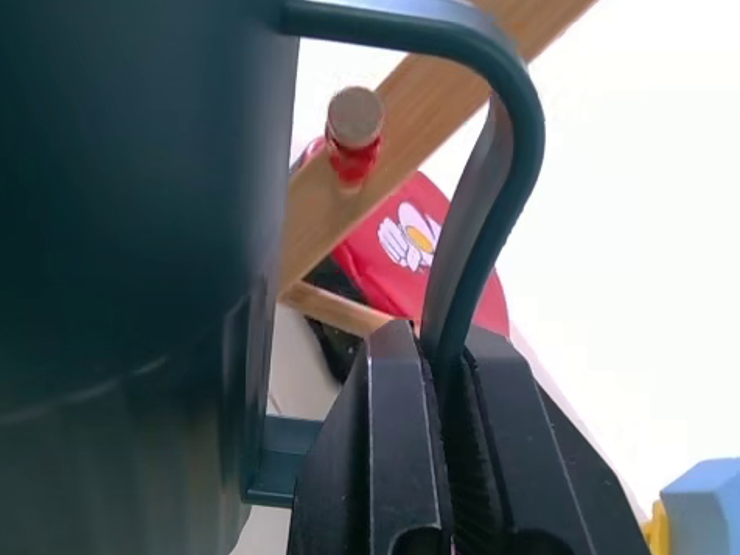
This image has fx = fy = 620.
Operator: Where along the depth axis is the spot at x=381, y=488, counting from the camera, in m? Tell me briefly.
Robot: The distance between the lens and the spot at x=381, y=488 is 0.062 m.
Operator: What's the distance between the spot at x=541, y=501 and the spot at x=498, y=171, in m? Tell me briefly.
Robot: distance from the spot at x=541, y=501 to the spot at x=498, y=171 is roughly 0.036 m
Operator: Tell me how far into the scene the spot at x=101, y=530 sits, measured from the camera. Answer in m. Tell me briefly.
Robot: The camera is separated from the spot at x=101, y=530 by 0.080 m.
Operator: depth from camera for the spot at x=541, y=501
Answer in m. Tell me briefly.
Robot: From the lens, the spot at x=541, y=501 is about 0.062 m away.
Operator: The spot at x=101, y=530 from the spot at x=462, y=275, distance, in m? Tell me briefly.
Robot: A string stretched from the spot at x=101, y=530 to the spot at x=462, y=275 would measure 0.059 m.
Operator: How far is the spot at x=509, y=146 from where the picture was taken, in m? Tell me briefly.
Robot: From the viewpoint of this photo, the spot at x=509, y=146 is 0.069 m away.
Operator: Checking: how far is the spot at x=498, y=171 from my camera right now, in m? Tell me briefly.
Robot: In camera coordinates, the spot at x=498, y=171 has a depth of 0.073 m.
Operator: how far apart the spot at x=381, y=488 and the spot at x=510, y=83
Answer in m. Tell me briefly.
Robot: The 3D distance between the spot at x=381, y=488 and the spot at x=510, y=83 comes to 0.044 m.
